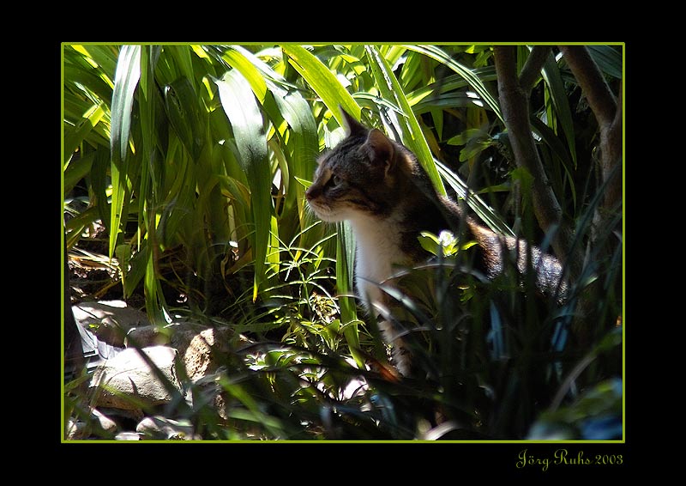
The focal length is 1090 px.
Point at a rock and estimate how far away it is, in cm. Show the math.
Position in the image: (135, 379)
Endpoints: (93, 390), (175, 368)
Apparent size = √((175 − 93)² + (390 − 368)²) = 85 px
Real size ≈ 10.7 cm
Distance from the camera = focal length × real size ÷ apparent size = 1090 × 10.7 ÷ 85 = 137.2 cm
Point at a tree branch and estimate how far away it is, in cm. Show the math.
Position in the image: (528, 147)
Endpoints: (499, 45), (573, 276)
Apparent size = √((573 − 499)² + (276 − 45)²) = 243 px
Real size ≈ 32.5 cm
Distance from the camera = focal length × real size ÷ apparent size = 1090 × 32.5 ÷ 243 = 145.8 cm
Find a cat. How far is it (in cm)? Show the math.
Position in the image: (400, 218)
Endpoints: (318, 161), (562, 293)
Apparent size = √((562 − 318)² + (293 − 161)²) = 277 px
Real size ≈ 40.3 cm
Distance from the camera = focal length × real size ÷ apparent size = 1090 × 40.3 ÷ 277 = 158.6 cm
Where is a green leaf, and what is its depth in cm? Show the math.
Position in the image: (249, 160)
Endpoints: (236, 69), (256, 296)
Apparent size = √((256 − 236)² + (296 − 69)²) = 228 px
Real size ≈ 30.9 cm
Distance from the camera = focal length × real size ÷ apparent size = 1090 × 30.9 ÷ 228 = 147.7 cm
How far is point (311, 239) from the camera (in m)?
1.62
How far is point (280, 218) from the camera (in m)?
1.63
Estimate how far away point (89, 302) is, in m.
1.44
